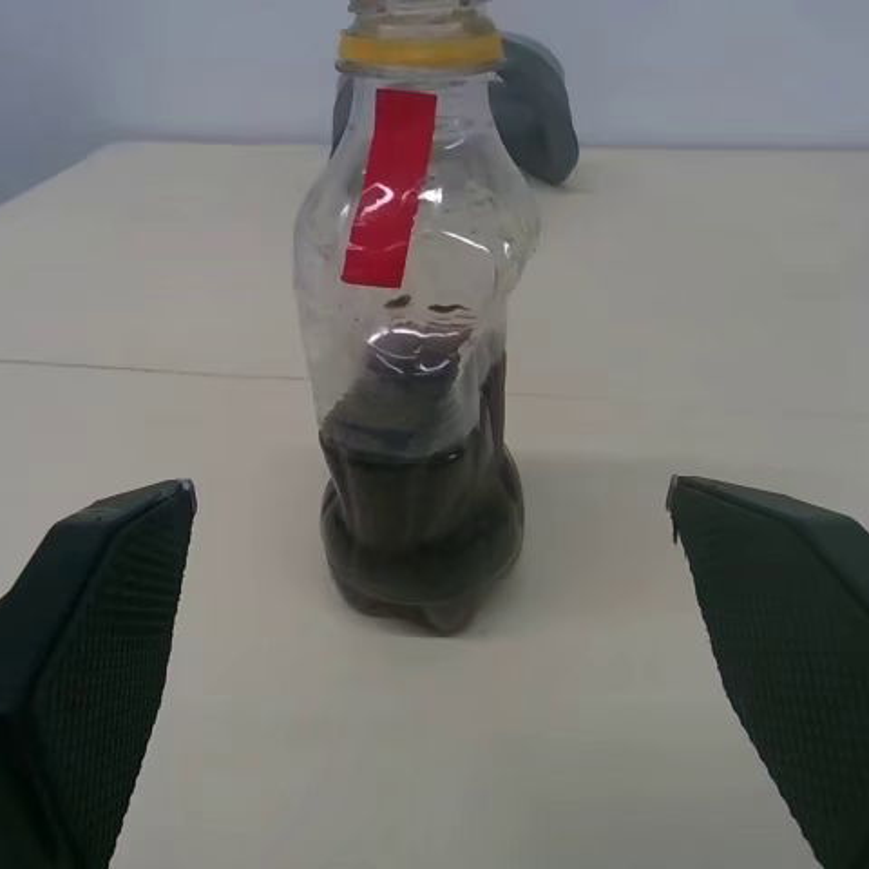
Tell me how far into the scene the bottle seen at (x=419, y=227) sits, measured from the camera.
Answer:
I'd say 148 mm.
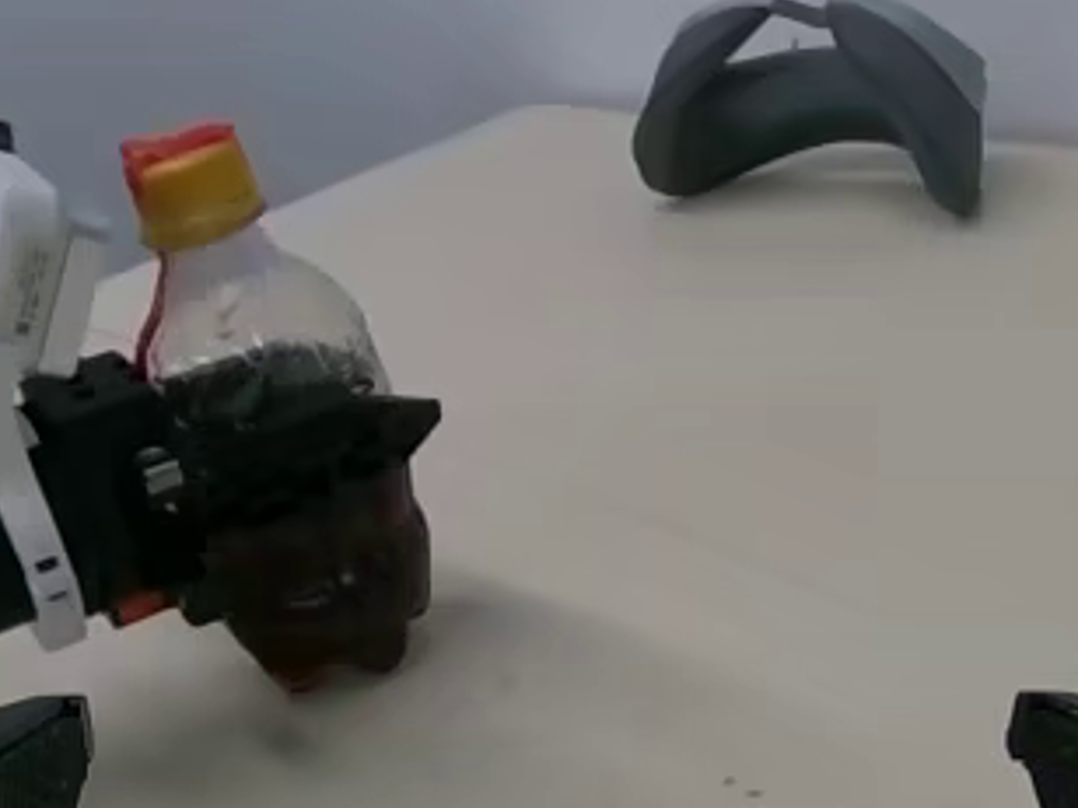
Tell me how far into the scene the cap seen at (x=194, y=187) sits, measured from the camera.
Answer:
I'd say 336 mm.
